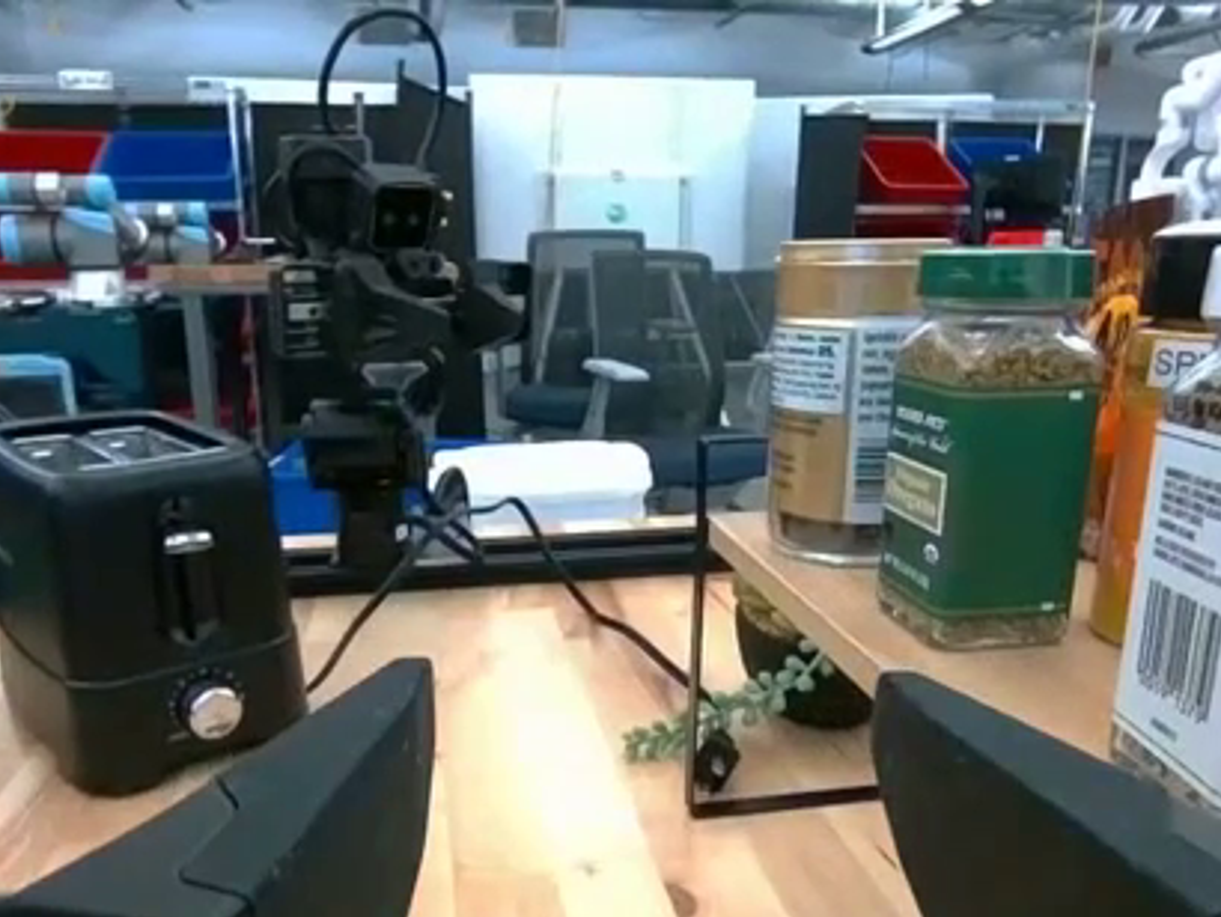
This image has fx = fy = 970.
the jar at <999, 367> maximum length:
105 mm
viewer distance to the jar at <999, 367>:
246 mm
